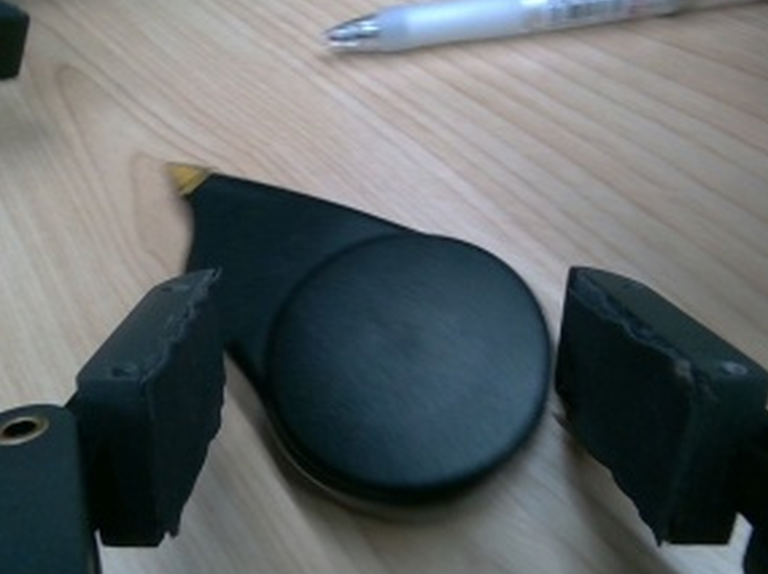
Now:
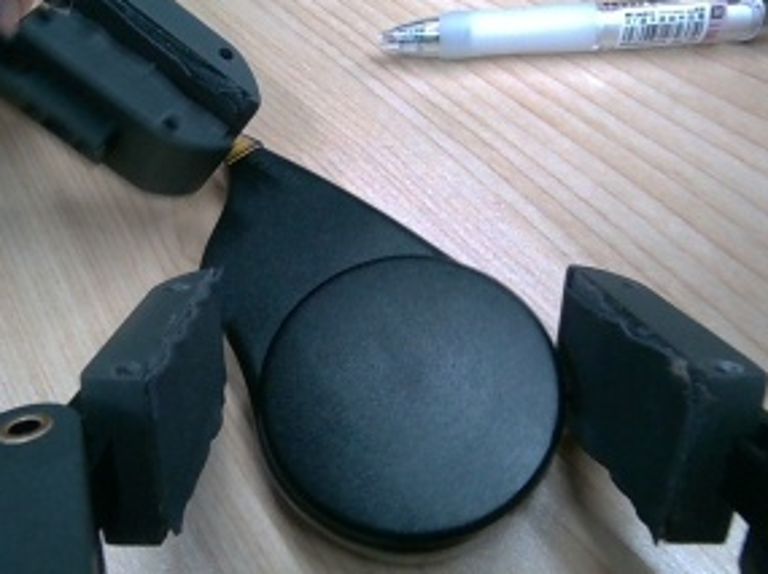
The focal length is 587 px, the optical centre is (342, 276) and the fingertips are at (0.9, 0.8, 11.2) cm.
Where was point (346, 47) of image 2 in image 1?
[295, 48]
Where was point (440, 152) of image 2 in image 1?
[380, 138]
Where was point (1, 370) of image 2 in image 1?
out of view
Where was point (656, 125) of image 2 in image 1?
[583, 98]
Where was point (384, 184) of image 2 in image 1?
[327, 172]
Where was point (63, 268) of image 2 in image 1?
[36, 268]
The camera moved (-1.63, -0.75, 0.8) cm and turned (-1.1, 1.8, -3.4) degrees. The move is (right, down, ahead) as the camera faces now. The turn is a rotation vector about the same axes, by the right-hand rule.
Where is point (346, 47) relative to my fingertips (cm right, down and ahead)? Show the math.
In image 1: (295, 48)
Lens distortion: small
With the camera's turn undone = (295, 48) rotated by (1.1, -1.8, 3.4) degrees = (290, 31)
Parallax in x = 290 - 346 = -56 px
Pixels from centre = 290 - 342 = -52 px
Depth = (focal length · move right - pixels from centre · move ahead) / parallax = (587 · (-1.63) - (-52) · 0.8) / (-56) = (-956.81 - (-41.6)) / (-56) = -915.21 / (-56) = 16.3 cm
Right of the camera = (x - centre x) · depth / focal length = (346 - 342) · 16.3 / 587 = 0.1 cm
Down from the camera = (y - centre y) · depth / focal length = (47 - 276) · 16.3 / 587 = -6.4 cm
From the fingertips = (right, down, depth) - fingertips = (0.1, -6.4, 16.3) - (0.9, 0.8, 11.2) = (-0.8, -7.2, 5.1) cm
Between the fingers? no
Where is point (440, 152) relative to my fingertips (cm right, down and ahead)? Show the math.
In image 1: (380, 138)
Lens distortion: small
With the camera's turn undone = (380, 138) rotated by (1.1, -1.8, 3.4) degrees = (370, 128)
Parallax in x = 370 - 440 = -70 px
Pixels from centre = 370 - 342 = 28 px
Depth = (focal length · move right - pixels from centre · move ahead) / parallax = (587 · (-1.63) - 28 · 0.8) / (-70) = (-956.81 - 22.4) / (-70) = -979.21 / (-70) = 14.0 cm
Right of the camera = (x - centre x) · depth / focal length = (440 - 342) · 14.0 / 587 = 2.3 cm
Down from the camera = (y - centre y) · depth / focal length = (152 - 276) · 14.0 / 587 = -3.0 cm
From the fingertips = (right, down, depth) - fingertips = (2.3, -3.0, 14.0) - (0.9, 0.8, 11.2) = (1.4, -3.8, 2.8) cm
Between the fingers? no
